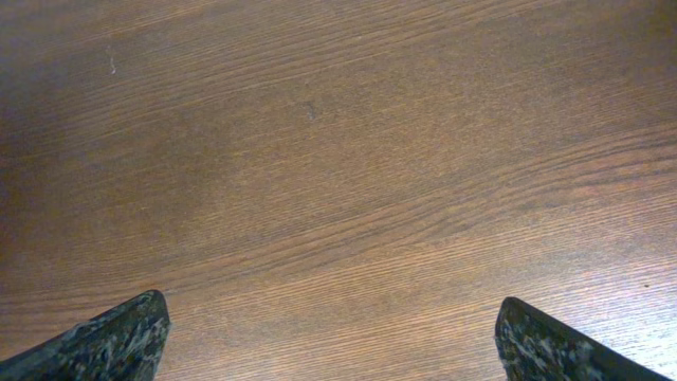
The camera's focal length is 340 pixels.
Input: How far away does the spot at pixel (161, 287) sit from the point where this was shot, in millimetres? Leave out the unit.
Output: 297
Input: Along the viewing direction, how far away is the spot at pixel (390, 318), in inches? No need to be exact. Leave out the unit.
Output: 11
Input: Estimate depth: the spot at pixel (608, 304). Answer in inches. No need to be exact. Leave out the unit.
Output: 10
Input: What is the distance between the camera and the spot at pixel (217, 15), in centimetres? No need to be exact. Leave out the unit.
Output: 34
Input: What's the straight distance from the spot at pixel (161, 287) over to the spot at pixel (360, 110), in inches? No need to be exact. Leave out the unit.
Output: 9
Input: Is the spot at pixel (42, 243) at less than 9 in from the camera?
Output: no
